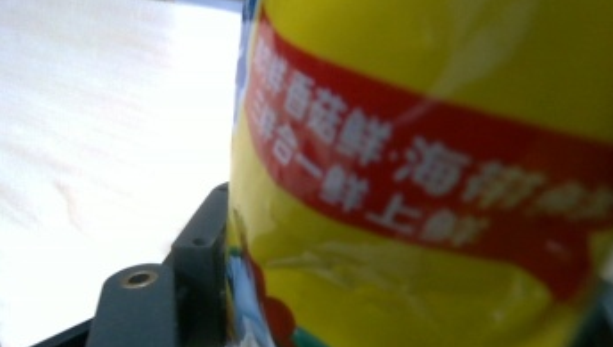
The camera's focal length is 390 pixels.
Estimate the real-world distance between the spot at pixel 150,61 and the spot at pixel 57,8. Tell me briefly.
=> roughly 0.229 meters
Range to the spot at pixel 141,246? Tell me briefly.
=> Depth: 0.188 meters.
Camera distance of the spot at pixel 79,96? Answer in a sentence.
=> I'd estimate 0.309 meters.
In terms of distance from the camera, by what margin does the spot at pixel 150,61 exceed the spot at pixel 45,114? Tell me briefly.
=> Around 0.086 meters deeper.
